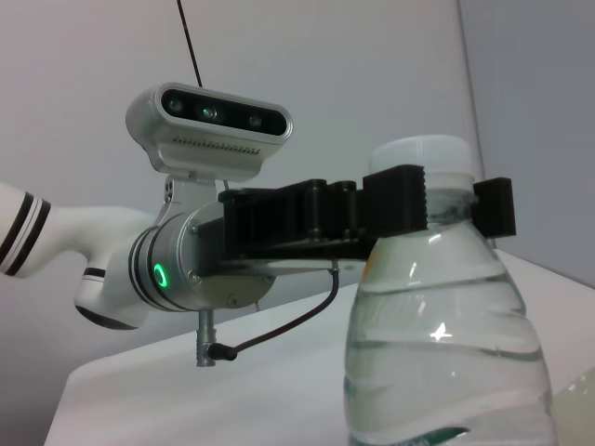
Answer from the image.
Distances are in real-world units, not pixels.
Euclidean distance the spot at (314,164) to the spot at (314,97) - 0.09 meters
farther of the spot at (575,50) and the spot at (314,164) - the spot at (314,164)
foreground pick, the spot at (350,279) vs the spot at (537,105) - the spot at (537,105)
the spot at (44,92) range from camera - 0.69 meters
the spot at (574,384) depth from viewpoint - 0.38 meters
